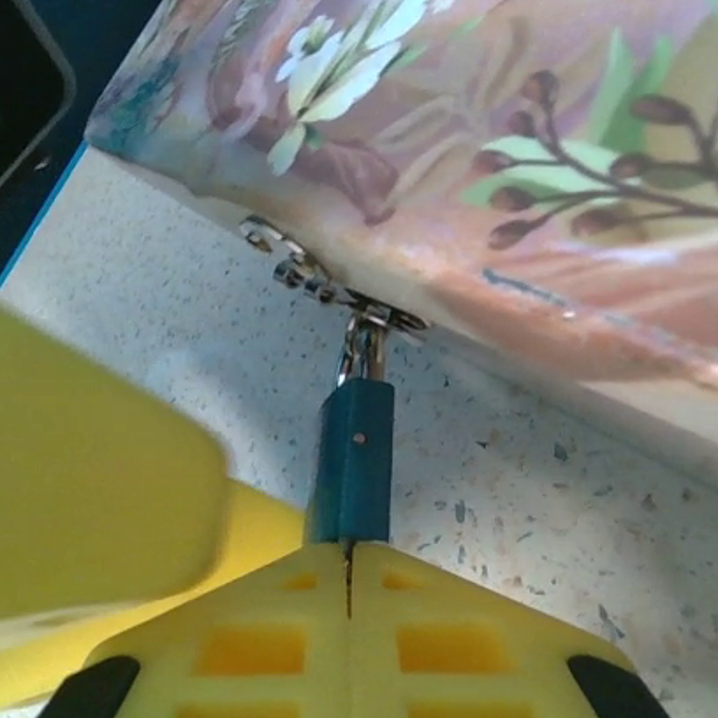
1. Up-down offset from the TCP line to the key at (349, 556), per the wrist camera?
In the wrist camera image, the vertical offset of the key at (349, 556) from the gripper's pointing line is 0.8 centimeters up.
